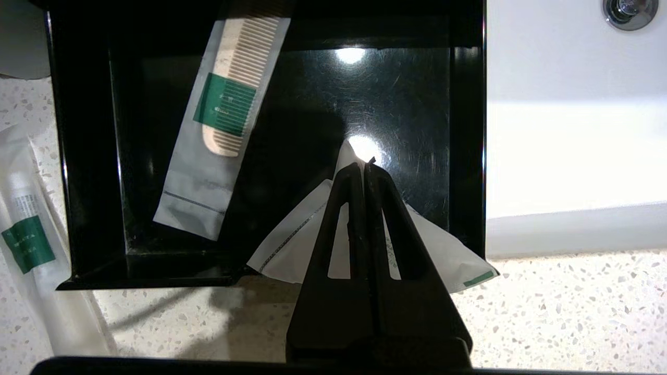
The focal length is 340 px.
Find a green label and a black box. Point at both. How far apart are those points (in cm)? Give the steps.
Green label: pixel (26, 235), depth ≈ 19.4 cm
Black box: pixel (89, 157), depth ≈ 17.5 cm
Gap in the image plane ≈ 6.7 cm
Depth gap = 19.4 − 17.5 = 1.9 cm
Distance = √(gap in the image plane² + depth gap²) = √(6.7² + 1.9²) = 7.0 cm
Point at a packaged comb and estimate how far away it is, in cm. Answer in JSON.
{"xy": [224, 120], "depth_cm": 18.9}
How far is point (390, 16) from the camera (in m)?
0.19
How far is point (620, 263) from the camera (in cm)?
21.2
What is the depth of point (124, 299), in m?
0.21
